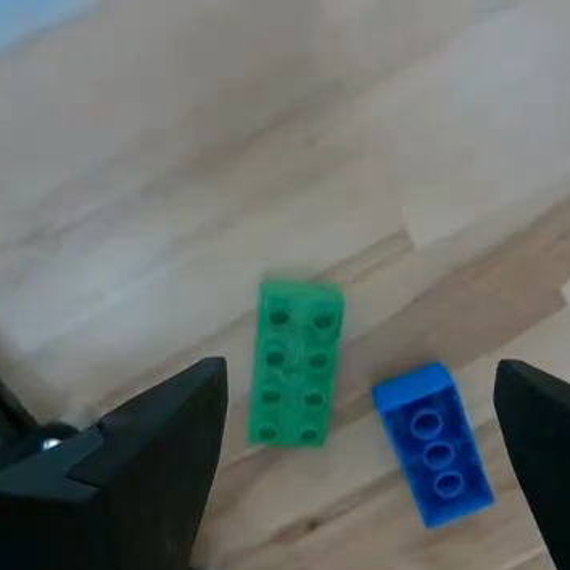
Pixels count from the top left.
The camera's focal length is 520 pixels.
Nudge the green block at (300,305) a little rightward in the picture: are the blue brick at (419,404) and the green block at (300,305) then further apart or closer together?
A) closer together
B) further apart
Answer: A
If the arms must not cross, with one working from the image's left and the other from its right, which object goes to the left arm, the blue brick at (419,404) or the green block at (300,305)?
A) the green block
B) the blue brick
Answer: A
